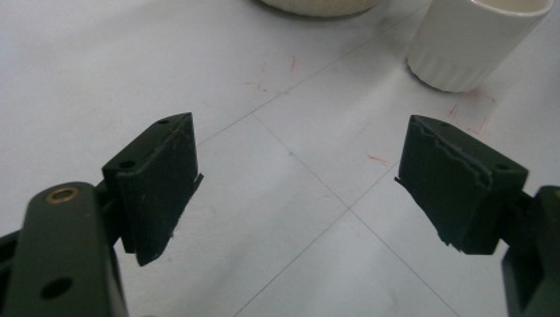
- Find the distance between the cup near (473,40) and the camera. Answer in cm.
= 18.0
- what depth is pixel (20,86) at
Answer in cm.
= 19.8
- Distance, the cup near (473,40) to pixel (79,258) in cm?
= 22.5
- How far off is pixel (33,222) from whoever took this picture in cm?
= 6.1
